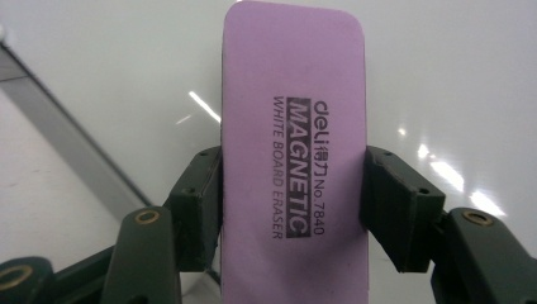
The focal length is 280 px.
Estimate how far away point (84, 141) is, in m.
0.168
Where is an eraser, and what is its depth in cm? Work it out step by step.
Position in the image: (295, 237)
Edge pixels: (223, 152), (364, 152)
Span in pixels = 364 - 223 = 141 px
Real span ~ 4.8 cm
Distance from the camera = focal length * real span / span in pixels = 280 * 4.8 / 141 = 9.5 cm
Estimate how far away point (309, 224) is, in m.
0.091
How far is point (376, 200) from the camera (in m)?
0.086
